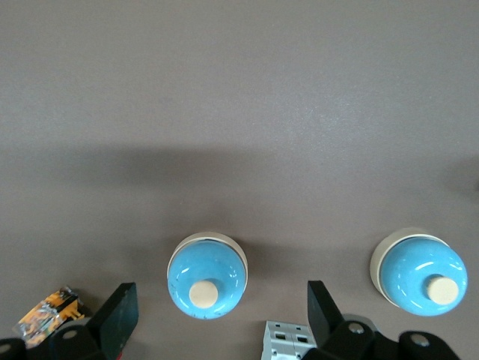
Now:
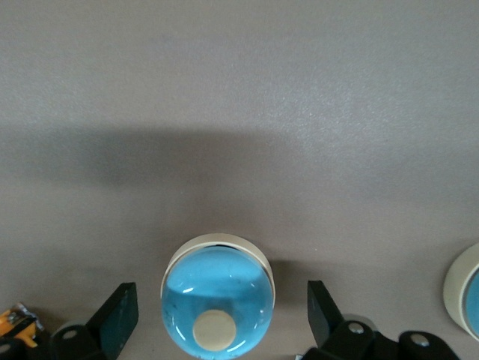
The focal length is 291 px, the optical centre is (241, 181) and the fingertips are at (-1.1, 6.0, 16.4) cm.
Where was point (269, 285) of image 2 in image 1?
[242, 267]
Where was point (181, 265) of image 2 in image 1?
[181, 253]
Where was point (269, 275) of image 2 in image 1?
[243, 260]
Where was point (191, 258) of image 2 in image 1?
[187, 249]
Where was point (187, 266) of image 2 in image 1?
[185, 254]
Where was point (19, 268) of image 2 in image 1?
[66, 260]
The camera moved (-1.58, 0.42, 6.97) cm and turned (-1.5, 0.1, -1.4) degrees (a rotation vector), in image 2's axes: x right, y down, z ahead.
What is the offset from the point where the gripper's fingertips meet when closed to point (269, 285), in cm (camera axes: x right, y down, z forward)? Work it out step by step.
In image 1: (242, 267)
Lens distortion: small
Corrected for the turn = (242, 267) rotated by (1.5, -0.1, 1.4) degrees = (239, 259)
Shift in x = 239 - 269 = -30 px
Pixels from centre = 239 - 241 = -2 px
Depth = (focal length * move right - pixels from centre * move ahead) / shift = (291 * (-1.58) - (-2) * 6.97) / (-30) = (-459.78 - (-13.94)) / (-30) = -445.84 / (-30) = 14.9 cm
Right of the camera = (x - centre x) * depth / focal length = (269 - 241) * 14.9 / 291 = 1.4 cm
Down from the camera = (y - centre y) * depth / focal length = (285 - 181) * 14.9 / 291 = 5.3 cm
Offset = (right, down, depth) - fingertips = (1.4, 5.3, 14.9) - (-1.1, 6.0, 16.4) = (2.5, -0.7, -1.5) cm
Between the fingers? maybe
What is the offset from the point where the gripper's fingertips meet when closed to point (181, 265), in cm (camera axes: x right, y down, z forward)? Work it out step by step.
In image 1: (181, 253)
Lens distortion: small
Corrected for the turn = (181, 253) rotated by (1.5, -0.1, 1.4) degrees = (179, 244)
Shift in y = 244 - 265 = -21 px
Pixels from centre = 244 - 181 = 63 px
Depth = (focal length * move down - pixels from centre * move ahead) / shift = (291 * 0.42 - 63 * 6.97) / (-21) = (122.22 - 439.11) / (-21) = -316.89 / (-21) = 15.1 cm
Right of the camera = (x - centre x) * depth / focal length = (181 - 241) * 15.1 / 291 = -3.1 cm
Down from the camera = (y - centre y) * depth / focal length = (265 - 181) * 15.1 / 291 = 4.4 cm
Offset = (right, down, depth) - fingertips = (-3.1, 4.4, 15.1) - (-1.1, 6.0, 16.4) = (-2.0, -1.6, -1.3) cm
Between the fingers? maybe
